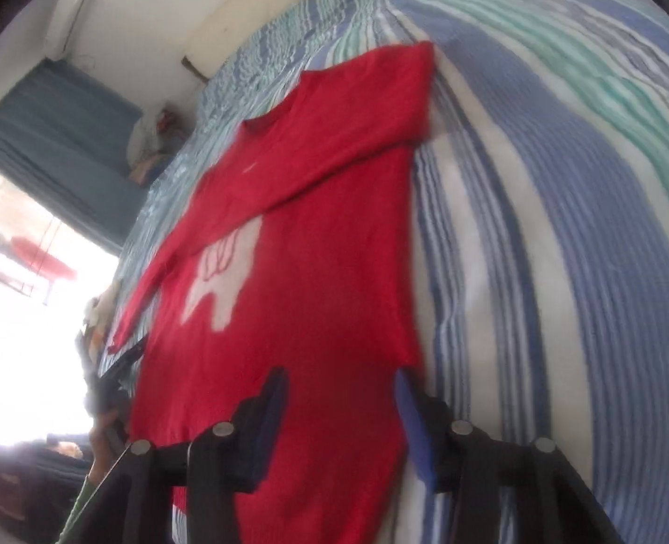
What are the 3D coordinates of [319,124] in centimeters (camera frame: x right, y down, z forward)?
(-1.4, -13.2, 23.5)

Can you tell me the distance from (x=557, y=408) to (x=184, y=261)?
358mm

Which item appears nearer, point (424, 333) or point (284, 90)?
point (424, 333)

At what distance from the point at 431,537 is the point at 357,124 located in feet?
0.768

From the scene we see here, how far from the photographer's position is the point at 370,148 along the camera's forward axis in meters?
0.161

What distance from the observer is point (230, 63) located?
1.218m

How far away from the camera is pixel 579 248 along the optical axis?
0.074 metres

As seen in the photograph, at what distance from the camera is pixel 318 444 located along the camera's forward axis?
109 mm

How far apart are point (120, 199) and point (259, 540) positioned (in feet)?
7.170

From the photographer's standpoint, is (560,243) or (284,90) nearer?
(560,243)

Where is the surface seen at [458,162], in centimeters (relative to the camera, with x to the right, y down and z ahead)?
(6.0, -5.5, 12.6)

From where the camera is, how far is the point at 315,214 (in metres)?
0.175

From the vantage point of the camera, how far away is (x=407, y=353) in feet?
0.337

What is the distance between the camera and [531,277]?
0.273 ft

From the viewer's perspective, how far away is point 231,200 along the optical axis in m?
0.283

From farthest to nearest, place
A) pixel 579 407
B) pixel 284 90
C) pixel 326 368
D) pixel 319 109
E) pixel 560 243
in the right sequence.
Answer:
pixel 284 90
pixel 319 109
pixel 326 368
pixel 560 243
pixel 579 407

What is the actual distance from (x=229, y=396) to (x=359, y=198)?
137 millimetres
